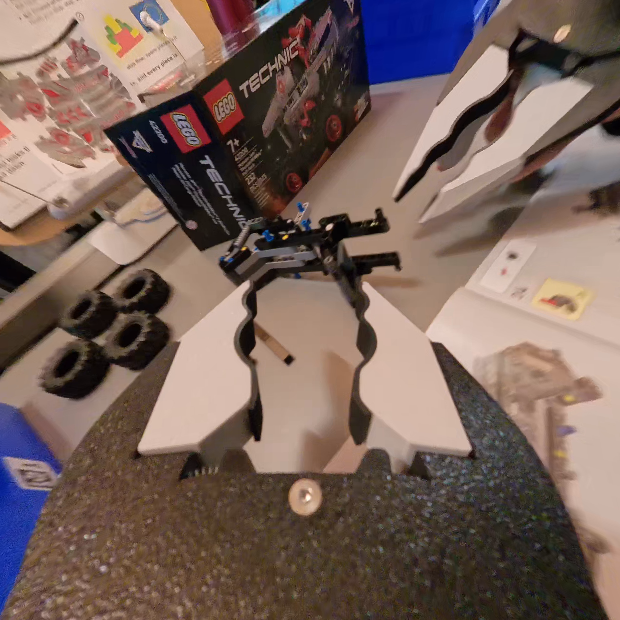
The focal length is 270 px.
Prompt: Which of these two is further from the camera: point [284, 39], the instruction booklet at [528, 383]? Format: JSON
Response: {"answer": "point [284, 39]"}

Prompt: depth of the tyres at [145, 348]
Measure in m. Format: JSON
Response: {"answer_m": 0.243}

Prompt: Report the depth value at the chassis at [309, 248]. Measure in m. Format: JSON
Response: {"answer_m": 0.220}

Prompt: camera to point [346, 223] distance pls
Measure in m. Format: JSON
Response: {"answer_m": 0.184}

